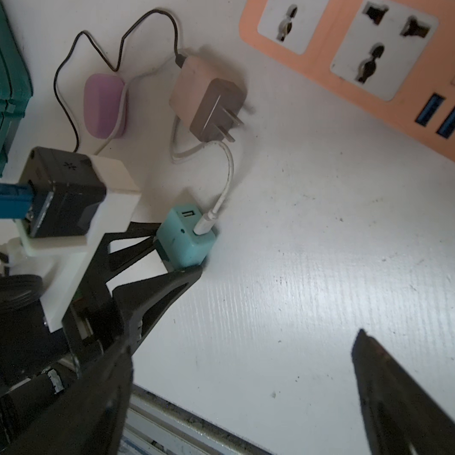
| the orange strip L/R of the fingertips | Right |
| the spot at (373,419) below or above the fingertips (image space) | Below |
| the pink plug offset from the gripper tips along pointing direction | 13.9 centimetres |
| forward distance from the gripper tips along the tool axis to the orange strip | 6.4 centimetres |
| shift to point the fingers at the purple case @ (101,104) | Left: 13.4 centimetres / up: 3.6 centimetres |
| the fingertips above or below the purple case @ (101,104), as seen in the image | Below |
